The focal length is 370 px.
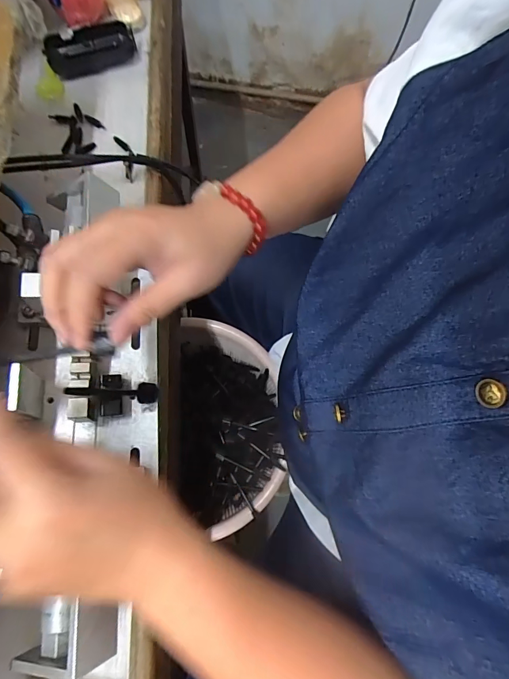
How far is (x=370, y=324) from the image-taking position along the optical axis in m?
0.227

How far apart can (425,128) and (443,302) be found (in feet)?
0.308

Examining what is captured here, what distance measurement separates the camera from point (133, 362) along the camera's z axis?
35.4 cm

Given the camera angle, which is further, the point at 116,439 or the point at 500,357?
the point at 116,439

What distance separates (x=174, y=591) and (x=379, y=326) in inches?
7.61

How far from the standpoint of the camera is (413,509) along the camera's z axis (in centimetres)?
19.7

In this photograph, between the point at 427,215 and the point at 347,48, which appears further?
the point at 347,48

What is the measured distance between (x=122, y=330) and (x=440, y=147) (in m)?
0.207

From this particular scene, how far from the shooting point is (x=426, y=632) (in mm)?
201

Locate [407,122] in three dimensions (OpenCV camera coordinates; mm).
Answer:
(83, -117, 204)

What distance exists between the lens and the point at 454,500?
18.8cm

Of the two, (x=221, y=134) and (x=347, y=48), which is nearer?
(x=347, y=48)

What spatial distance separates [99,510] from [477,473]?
7.49 inches

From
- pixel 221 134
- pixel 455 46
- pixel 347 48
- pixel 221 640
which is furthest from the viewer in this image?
pixel 221 134

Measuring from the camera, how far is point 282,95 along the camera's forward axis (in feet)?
4.233

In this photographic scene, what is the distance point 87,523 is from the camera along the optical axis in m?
0.179

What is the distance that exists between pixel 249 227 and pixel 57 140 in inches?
13.57

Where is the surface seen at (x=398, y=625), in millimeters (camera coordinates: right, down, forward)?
(85, 169, 215)

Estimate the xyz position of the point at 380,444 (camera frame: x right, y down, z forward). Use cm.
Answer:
(7.3, 6.1, 21.2)

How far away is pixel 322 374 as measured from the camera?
25.3cm

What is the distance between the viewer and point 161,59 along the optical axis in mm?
505

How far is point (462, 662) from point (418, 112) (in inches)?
11.35

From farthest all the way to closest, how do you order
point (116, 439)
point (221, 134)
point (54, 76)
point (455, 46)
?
point (221, 134), point (54, 76), point (116, 439), point (455, 46)
